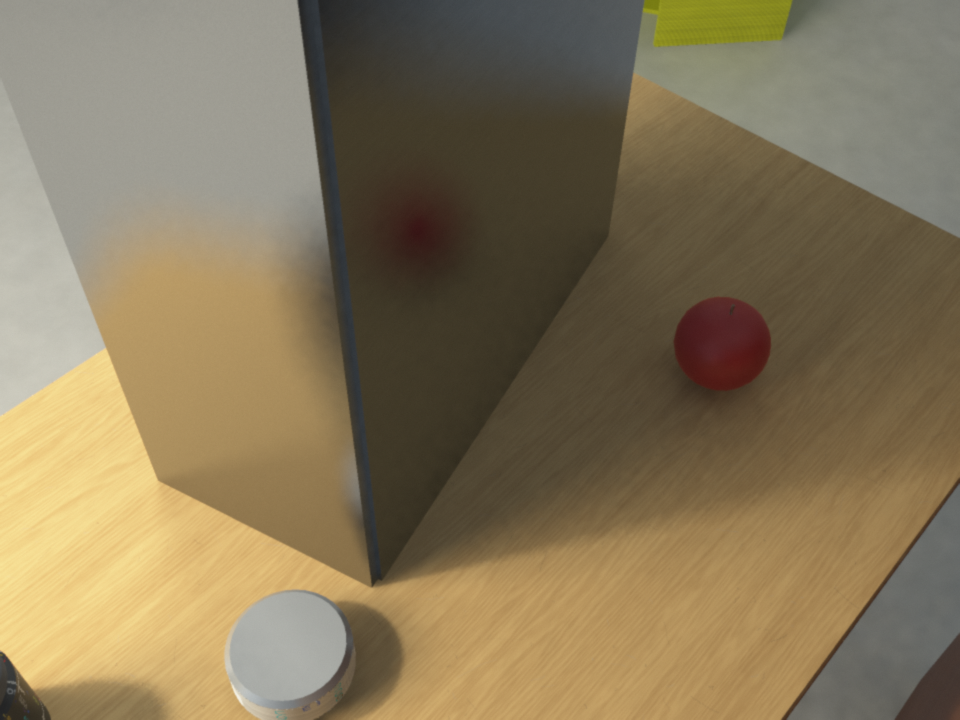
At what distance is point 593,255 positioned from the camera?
980 millimetres

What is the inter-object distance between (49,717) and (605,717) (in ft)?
1.204

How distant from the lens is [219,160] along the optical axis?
49.4cm

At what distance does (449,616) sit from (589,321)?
0.311 metres

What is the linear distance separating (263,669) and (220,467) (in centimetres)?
14.5

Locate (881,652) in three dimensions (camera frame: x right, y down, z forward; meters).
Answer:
(0.576, 0.420, 1.499)

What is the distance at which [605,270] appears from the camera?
0.976 m

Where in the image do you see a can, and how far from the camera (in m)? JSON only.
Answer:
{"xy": [290, 656], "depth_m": 0.688}

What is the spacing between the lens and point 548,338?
92.0cm

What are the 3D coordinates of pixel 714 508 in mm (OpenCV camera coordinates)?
(182, 115, 809)

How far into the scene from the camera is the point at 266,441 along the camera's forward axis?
677mm

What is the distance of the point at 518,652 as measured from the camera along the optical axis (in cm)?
73.0

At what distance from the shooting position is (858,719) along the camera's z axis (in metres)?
1.435

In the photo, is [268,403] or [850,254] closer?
[268,403]

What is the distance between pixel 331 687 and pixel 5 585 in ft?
0.865

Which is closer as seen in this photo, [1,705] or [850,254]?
[1,705]

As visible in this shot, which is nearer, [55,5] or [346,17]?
[346,17]

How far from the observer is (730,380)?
84.6 centimetres
